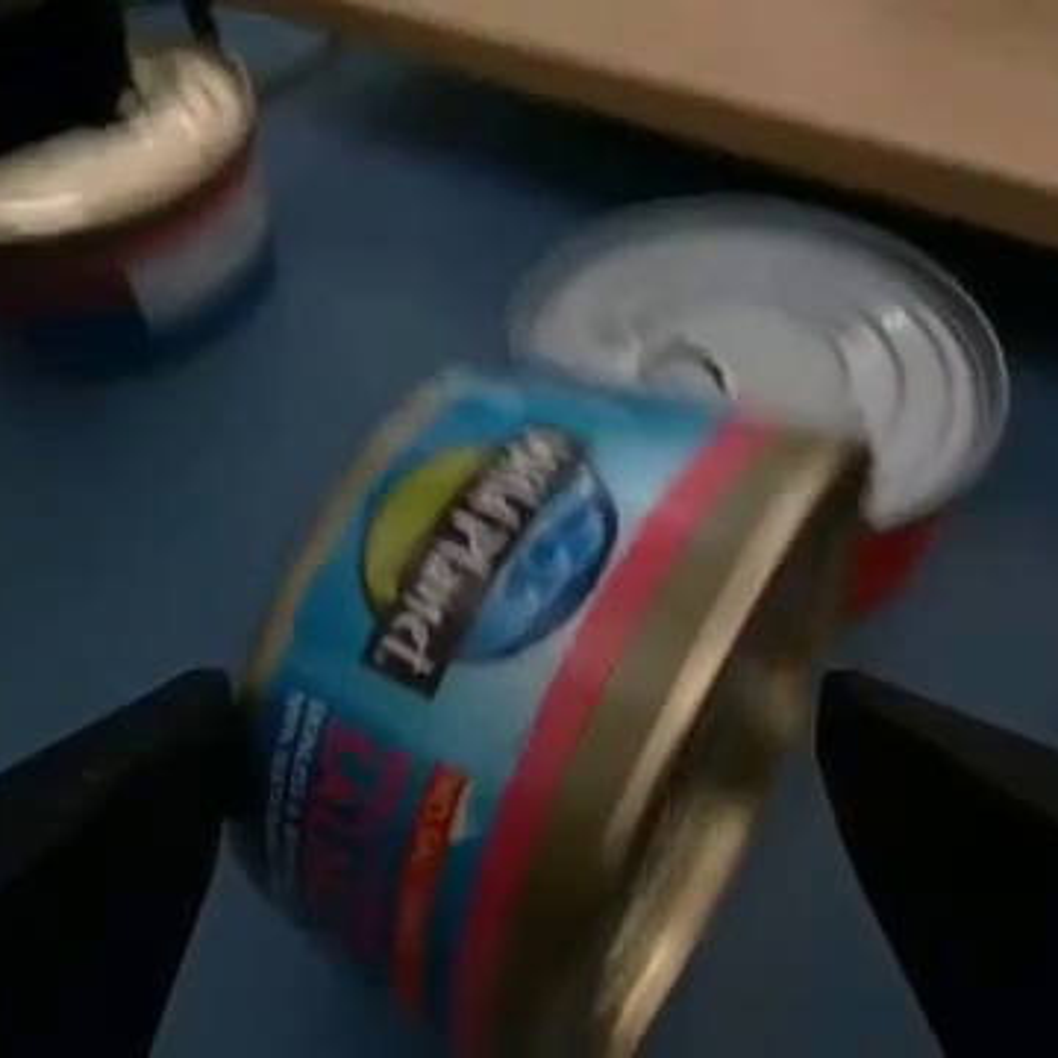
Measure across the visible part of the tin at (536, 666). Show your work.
Physical size ≈ 6.3 cm
Endpoints: (384, 987), (663, 400)
Size in the image = sqrt((663 - 384)^2 + (987 - 400)^2) = 650 px
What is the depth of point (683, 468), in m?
0.09
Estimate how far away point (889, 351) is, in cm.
17.9
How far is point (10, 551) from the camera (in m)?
0.20
